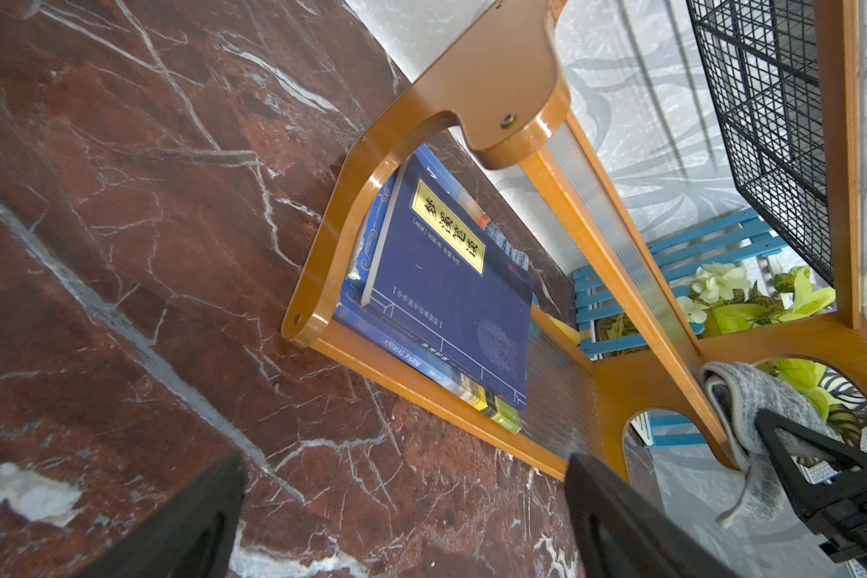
- The fluffy grey cloth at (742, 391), left or right of the fingertips, and how much? Answer in cm.
- 33.9 cm to the right
- Compute the distance along the gripper's forward axis from the finger tips to the fluffy grey cloth. Answer in cm.
- around 19.2 cm
